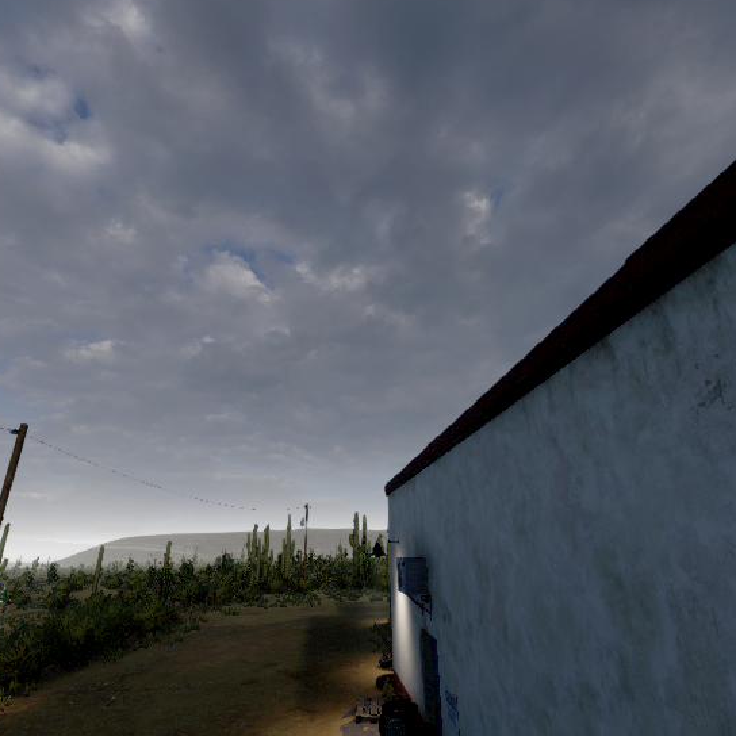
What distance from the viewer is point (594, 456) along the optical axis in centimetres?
286

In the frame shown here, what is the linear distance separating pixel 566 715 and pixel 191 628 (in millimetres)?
23944

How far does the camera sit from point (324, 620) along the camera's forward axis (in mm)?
21835

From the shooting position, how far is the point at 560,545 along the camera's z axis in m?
3.24

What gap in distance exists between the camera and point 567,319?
10.1 feet

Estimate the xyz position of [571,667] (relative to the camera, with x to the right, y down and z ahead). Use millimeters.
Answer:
(1451, 2139, 3057)

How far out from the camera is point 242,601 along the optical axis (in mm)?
34445

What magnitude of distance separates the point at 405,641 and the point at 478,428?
6.52 m

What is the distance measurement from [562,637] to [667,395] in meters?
2.08

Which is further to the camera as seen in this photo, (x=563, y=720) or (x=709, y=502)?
(x=563, y=720)

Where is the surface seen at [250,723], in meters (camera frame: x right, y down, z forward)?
(-2.54, 7.74, 9.40)

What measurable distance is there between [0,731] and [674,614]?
1413cm

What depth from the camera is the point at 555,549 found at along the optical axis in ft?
10.9

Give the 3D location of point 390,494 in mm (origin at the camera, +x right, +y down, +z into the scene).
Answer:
(600, 3390, 11509)

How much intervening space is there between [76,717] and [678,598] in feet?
44.6

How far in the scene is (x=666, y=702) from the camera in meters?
2.21

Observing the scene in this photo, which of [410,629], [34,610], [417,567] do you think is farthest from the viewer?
[34,610]

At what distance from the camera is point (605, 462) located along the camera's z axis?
9.00ft

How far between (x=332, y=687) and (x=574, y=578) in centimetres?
1136

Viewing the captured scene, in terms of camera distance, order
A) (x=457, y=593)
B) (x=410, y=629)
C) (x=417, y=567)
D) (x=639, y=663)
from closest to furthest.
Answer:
(x=639, y=663)
(x=457, y=593)
(x=417, y=567)
(x=410, y=629)

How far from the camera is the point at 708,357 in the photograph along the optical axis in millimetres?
2020

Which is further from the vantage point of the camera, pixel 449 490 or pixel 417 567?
pixel 417 567

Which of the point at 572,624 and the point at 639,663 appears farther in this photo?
the point at 572,624
